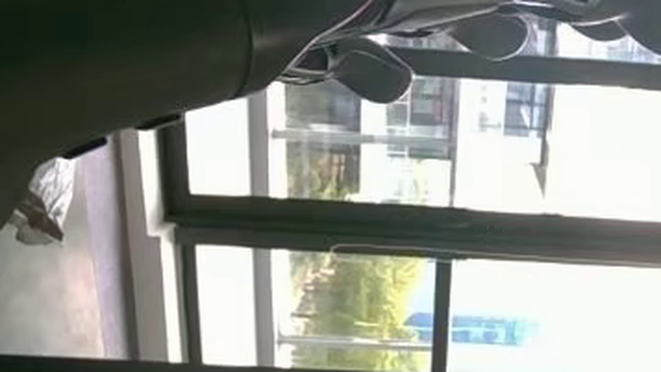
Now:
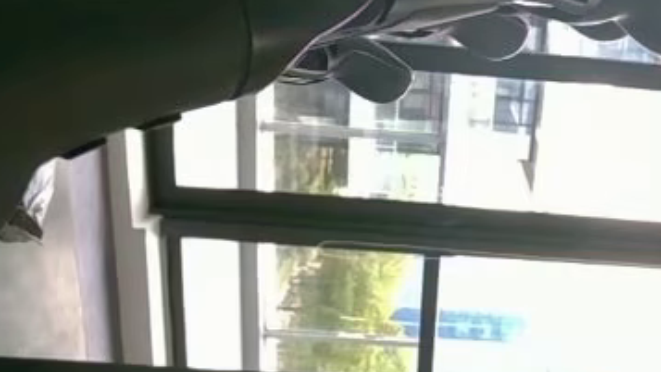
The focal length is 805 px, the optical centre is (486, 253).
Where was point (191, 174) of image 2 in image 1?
[205, 182]
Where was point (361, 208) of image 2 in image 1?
[373, 213]
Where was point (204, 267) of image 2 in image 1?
[219, 274]
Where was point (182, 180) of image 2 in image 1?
[196, 188]
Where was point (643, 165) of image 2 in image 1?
[653, 166]
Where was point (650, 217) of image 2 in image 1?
out of view
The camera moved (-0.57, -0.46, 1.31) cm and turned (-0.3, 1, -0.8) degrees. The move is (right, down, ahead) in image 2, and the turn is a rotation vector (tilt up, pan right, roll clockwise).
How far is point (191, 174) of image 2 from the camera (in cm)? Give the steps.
Match in image 1: (205, 182)
Lens distortion: small
Corrected for the turn = (205, 182) rotated by (0.3, -1, 0.8) degrees = (190, 173)
Parallax in x = 190 − 191 = -1 px, too small to triangulate
Estimated depth ≈ 269.1 cm
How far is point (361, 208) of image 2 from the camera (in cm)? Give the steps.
Match in image 1: (373, 213)
Lens distortion: small
Corrected for the turn = (373, 213) rotated by (0.3, -1, 0.8) degrees = (359, 207)
Parallax in x = 359 − 361 = -2 px, too small to triangulate
Estimated depth ≈ 267.3 cm
